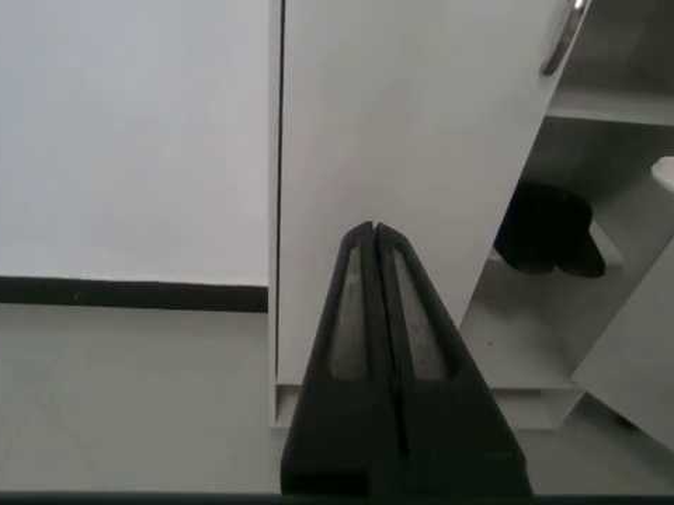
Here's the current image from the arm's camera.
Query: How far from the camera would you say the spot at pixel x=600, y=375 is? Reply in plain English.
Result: The camera is separated from the spot at pixel x=600, y=375 by 72.8 centimetres.
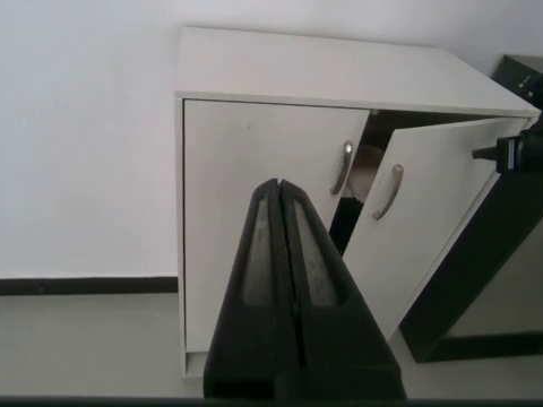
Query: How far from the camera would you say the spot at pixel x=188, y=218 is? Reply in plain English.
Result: The camera is separated from the spot at pixel x=188, y=218 by 56.6 centimetres.
